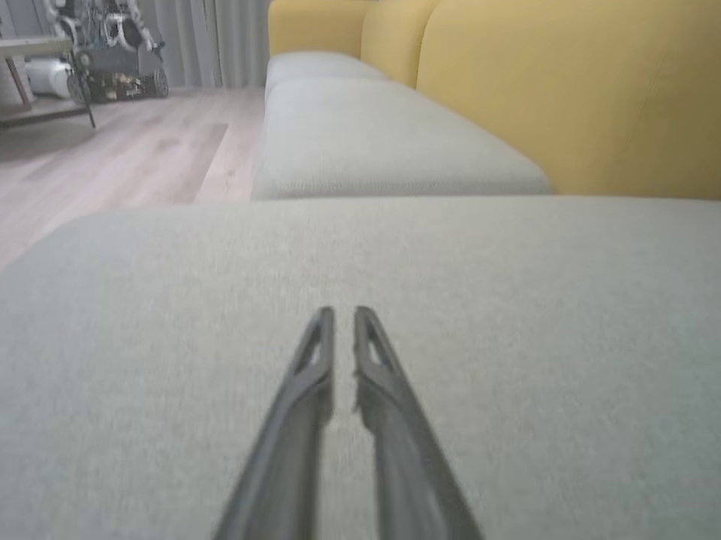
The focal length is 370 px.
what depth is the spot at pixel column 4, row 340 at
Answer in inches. 9.5in
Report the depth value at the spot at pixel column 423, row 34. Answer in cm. 150.0cm
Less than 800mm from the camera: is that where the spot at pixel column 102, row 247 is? Yes
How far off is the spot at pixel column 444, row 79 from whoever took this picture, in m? 1.263m
